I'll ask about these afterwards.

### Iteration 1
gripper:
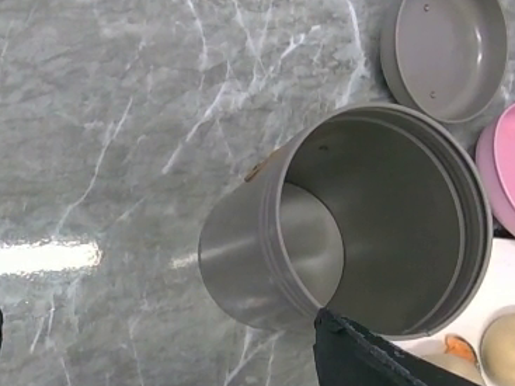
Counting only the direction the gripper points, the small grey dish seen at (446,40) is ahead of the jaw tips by 319 millimeters.

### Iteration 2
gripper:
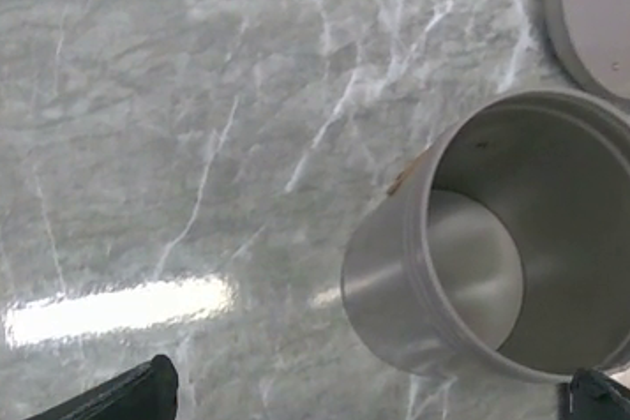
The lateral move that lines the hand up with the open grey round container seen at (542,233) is 79 millimeters to the right.

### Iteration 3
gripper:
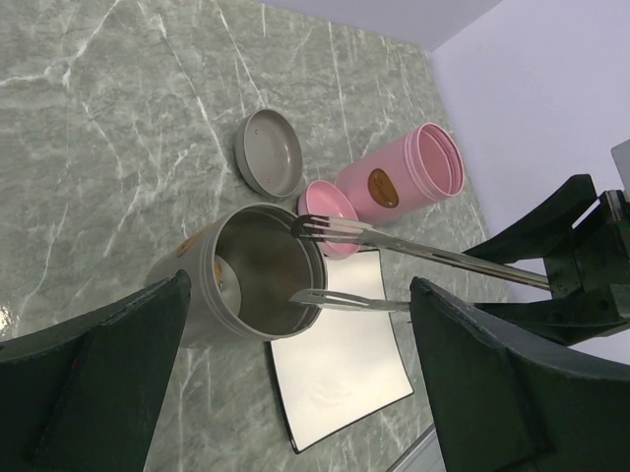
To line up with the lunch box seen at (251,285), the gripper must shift left.

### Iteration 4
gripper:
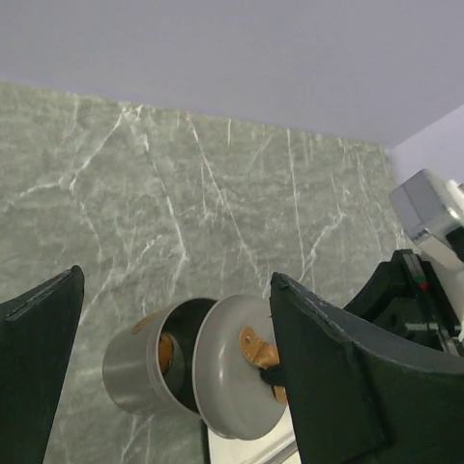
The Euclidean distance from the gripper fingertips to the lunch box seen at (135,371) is 230 millimeters.

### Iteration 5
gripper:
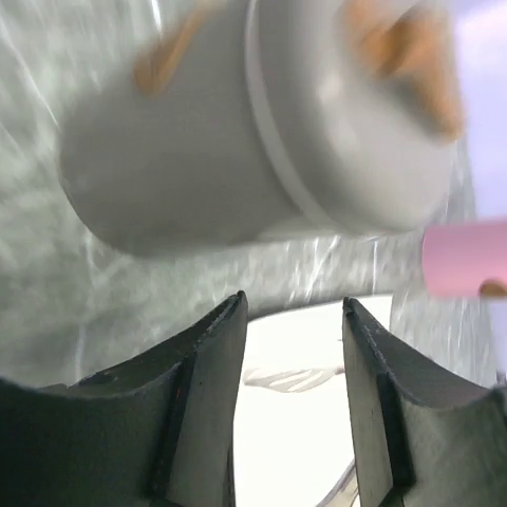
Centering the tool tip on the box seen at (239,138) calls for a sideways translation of 17 millimeters to the left.

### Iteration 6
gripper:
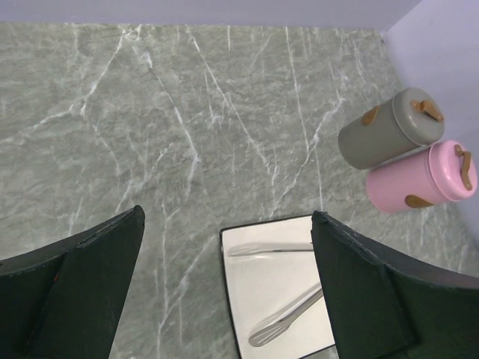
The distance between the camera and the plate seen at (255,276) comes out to 455 millimeters.
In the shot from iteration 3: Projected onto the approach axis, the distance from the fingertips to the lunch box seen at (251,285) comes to 143 millimeters.
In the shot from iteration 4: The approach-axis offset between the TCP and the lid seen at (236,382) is 6 millimeters.
